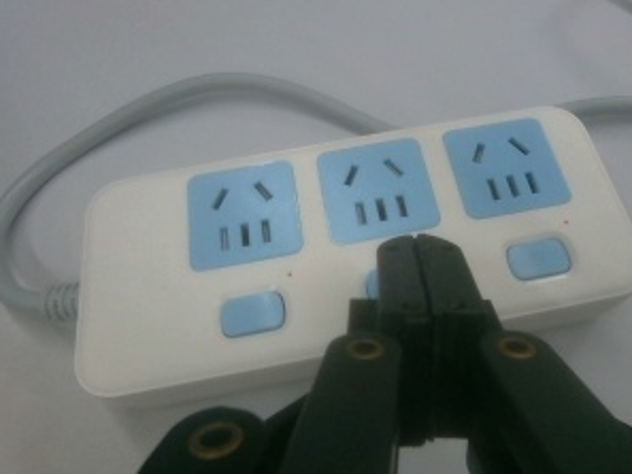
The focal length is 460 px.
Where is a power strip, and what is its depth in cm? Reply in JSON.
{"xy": [233, 243], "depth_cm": 13.7}
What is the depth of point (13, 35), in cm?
21.6
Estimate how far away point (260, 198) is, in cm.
14.3
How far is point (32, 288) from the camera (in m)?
0.16
